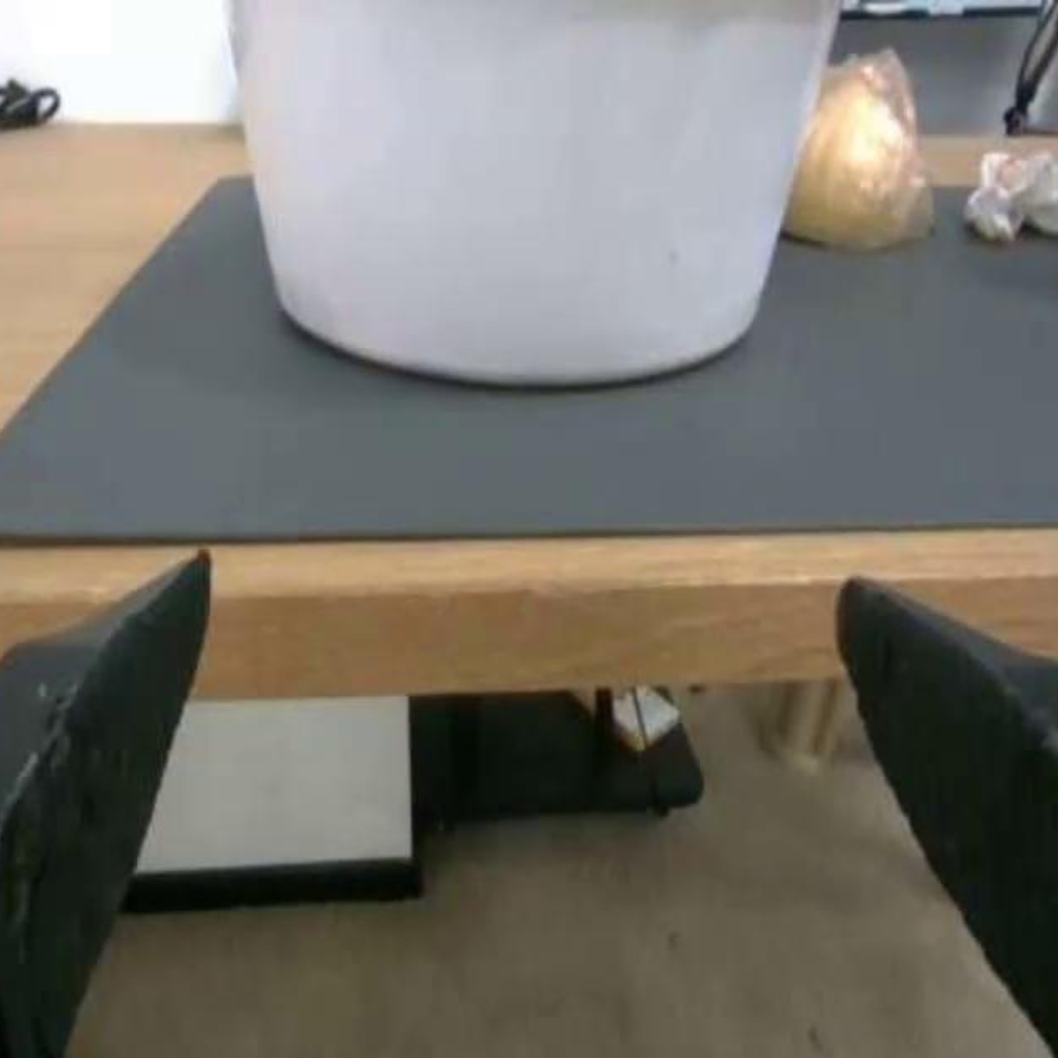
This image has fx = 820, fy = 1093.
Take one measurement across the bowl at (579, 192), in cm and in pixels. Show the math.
True size: about 18.4 cm
Edge pixels: (255, 192), (787, 192)
Size in the image = 787 - 255 = 532 px
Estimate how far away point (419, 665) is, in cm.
21.6
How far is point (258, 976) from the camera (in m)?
1.057
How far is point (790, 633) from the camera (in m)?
0.217
